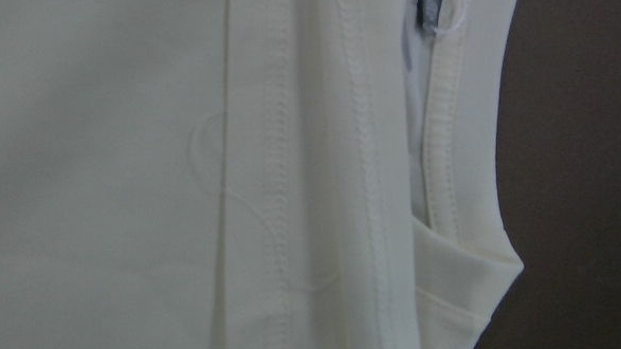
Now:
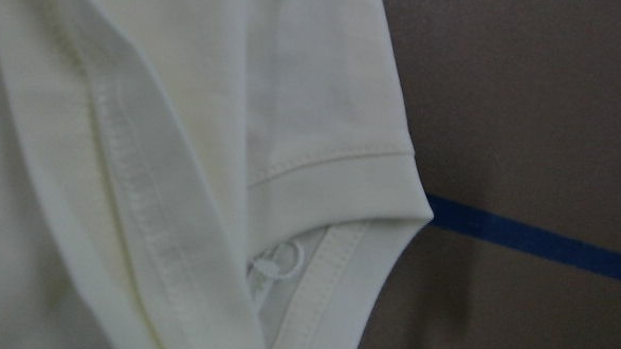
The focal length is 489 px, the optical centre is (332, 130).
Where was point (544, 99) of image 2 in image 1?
out of view
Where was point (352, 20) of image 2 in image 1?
out of view
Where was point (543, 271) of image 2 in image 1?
out of view
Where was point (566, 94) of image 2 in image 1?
out of view
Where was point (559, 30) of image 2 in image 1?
out of view
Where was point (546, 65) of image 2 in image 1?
out of view
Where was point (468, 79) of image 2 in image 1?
out of view
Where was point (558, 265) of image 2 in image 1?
out of view
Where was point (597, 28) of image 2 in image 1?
out of view
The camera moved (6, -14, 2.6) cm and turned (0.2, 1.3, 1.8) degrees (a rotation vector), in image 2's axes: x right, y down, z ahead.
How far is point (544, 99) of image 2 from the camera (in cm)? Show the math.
Match in image 1: out of view, so can't triangulate
Estimated depth: about 17.7 cm
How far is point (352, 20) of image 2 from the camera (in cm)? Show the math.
Match in image 1: out of view, so can't triangulate
Estimated depth: about 15.0 cm
